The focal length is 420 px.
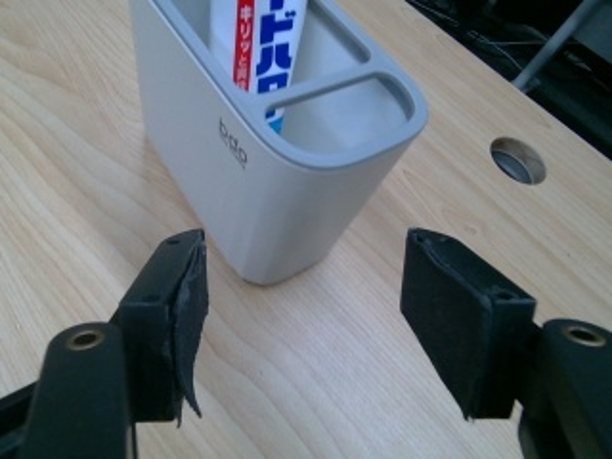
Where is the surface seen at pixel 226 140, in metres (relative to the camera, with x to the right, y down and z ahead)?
(-0.031, -0.035, 0.160)

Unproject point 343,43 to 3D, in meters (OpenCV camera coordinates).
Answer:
(0.017, -0.086, 0.192)

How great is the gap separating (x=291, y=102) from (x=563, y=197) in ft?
0.930

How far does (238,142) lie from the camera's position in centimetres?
15.3

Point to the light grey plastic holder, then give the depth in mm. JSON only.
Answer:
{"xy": [272, 180], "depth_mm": 150}

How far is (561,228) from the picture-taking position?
327 mm

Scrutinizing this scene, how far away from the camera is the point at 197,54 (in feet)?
0.495

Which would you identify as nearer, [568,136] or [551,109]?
[568,136]

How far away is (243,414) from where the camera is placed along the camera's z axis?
19.9cm

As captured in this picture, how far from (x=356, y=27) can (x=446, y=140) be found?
183 millimetres

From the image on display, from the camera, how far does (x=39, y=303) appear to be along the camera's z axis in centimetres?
19.6

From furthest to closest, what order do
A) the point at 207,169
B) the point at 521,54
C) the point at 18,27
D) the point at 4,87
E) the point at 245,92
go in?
1. the point at 521,54
2. the point at 18,27
3. the point at 4,87
4. the point at 207,169
5. the point at 245,92

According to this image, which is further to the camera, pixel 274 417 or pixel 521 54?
pixel 521 54

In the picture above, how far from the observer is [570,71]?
178.6 cm

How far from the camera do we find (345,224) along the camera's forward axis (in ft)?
0.677

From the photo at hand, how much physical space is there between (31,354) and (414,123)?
19.8cm

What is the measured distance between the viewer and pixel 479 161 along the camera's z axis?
0.341m

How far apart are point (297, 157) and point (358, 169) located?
0.082 ft
